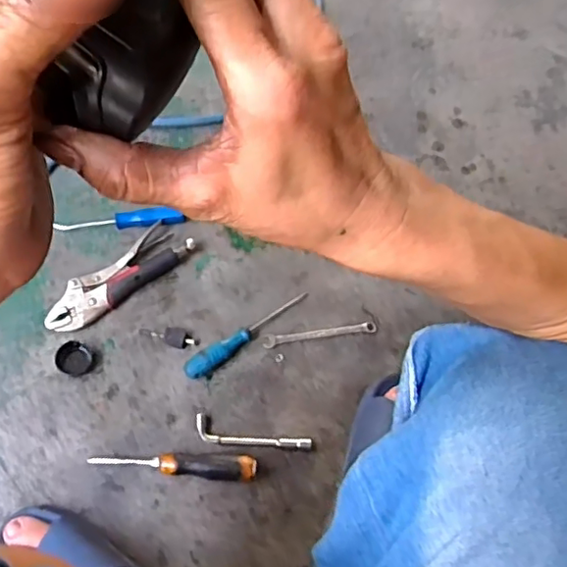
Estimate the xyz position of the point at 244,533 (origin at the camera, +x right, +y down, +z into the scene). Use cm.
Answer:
(-4.5, 29.2, 68.2)

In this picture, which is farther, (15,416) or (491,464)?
(15,416)

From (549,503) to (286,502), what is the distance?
0.491 m

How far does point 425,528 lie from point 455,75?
0.898 metres

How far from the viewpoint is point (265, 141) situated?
0.681ft

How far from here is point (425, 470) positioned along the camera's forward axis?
30.0 centimetres

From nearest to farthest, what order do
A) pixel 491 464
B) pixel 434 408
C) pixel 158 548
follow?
1. pixel 491 464
2. pixel 434 408
3. pixel 158 548

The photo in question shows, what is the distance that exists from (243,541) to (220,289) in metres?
0.323

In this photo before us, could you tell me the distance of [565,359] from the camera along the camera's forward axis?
0.922 ft

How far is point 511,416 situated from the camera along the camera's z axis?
263 millimetres

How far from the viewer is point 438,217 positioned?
26.4cm

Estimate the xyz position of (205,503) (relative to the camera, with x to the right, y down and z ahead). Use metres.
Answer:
(-0.092, 0.260, 0.688)

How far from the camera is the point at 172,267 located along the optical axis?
2.655 ft

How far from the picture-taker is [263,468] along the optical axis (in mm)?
712

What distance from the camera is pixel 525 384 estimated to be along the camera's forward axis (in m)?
0.270

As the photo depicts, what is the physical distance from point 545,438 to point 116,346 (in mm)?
602

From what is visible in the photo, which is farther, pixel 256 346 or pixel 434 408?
pixel 256 346

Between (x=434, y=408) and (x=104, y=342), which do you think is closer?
(x=434, y=408)

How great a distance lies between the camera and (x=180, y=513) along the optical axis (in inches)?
26.58

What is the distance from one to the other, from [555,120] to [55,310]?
2.803 ft

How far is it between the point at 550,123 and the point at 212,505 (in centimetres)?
81.6

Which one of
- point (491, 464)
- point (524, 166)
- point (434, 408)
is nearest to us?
point (491, 464)

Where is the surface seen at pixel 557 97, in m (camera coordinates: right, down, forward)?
(0.478, -0.324, 1.014)
